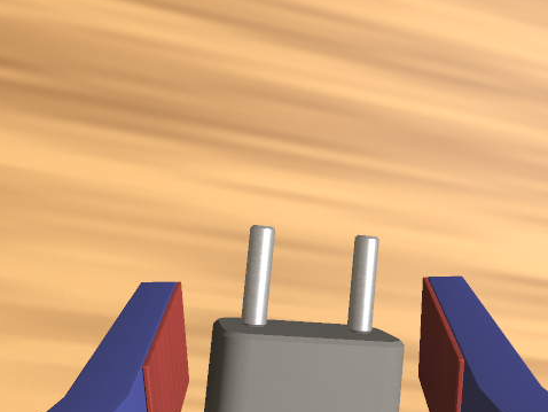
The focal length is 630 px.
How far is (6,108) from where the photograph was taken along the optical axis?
11.2 cm

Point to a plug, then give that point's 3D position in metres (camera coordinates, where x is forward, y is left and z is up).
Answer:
(302,376), at (0.100, -0.004, -0.027)

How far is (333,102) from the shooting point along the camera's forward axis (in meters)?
0.122

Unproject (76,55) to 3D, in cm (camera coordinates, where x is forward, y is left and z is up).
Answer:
(11.4, 3.5, 2.7)

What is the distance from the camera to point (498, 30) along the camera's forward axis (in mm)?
129

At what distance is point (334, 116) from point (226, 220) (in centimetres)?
2.9

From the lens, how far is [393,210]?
124 millimetres

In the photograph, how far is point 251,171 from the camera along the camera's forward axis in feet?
0.391

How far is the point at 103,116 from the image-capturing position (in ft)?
0.376

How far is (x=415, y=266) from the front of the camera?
124 mm

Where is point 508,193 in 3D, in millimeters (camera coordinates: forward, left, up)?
(128, -49, 3)

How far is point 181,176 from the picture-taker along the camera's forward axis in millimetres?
117
